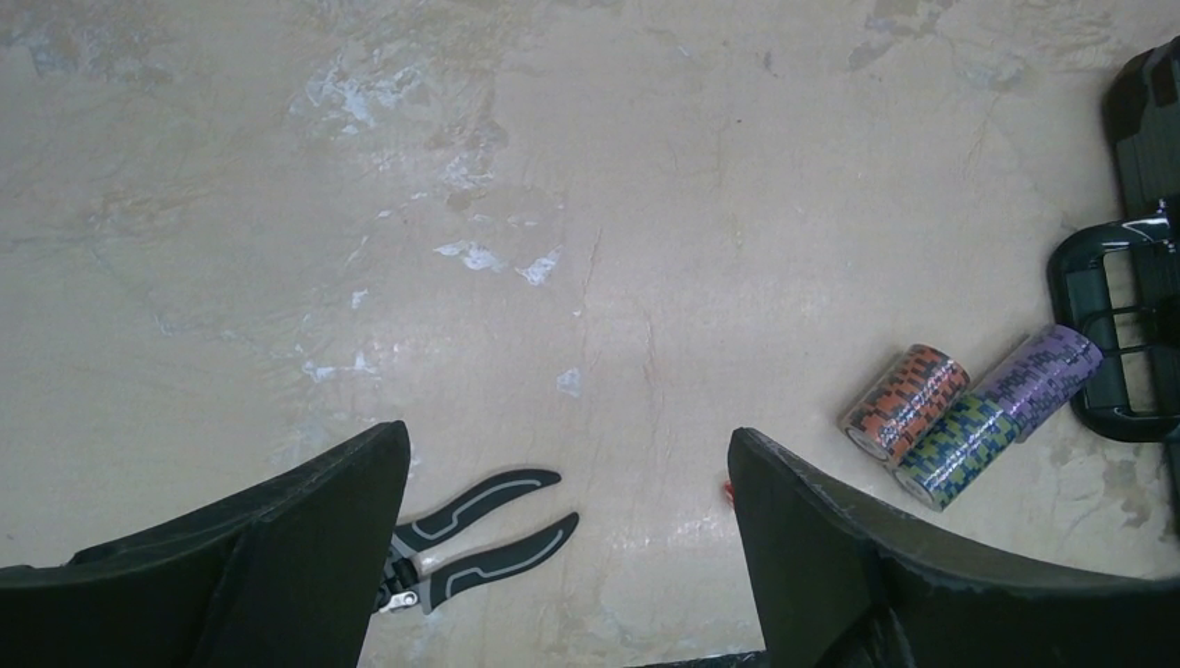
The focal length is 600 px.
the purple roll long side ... 6.6 cm.
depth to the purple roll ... 35.3 cm.
